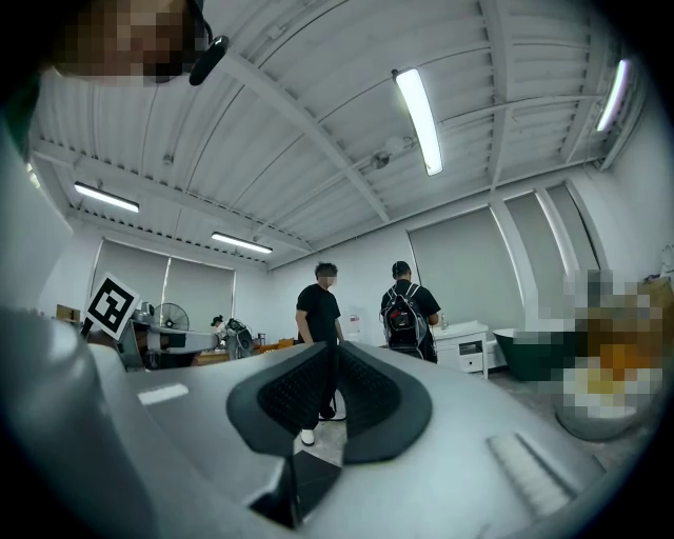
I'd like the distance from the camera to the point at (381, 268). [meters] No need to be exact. Depth: 3.09 meters.
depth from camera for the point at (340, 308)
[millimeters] It's 3378 millimeters away.
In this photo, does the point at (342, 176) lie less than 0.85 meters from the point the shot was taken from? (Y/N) N
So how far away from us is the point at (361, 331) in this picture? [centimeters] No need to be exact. The camera is 298 centimeters from the point at (361, 331).
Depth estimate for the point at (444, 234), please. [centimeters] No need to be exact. It's about 258 centimeters away.
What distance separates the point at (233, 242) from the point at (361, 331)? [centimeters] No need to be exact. About 304 centimeters apart.
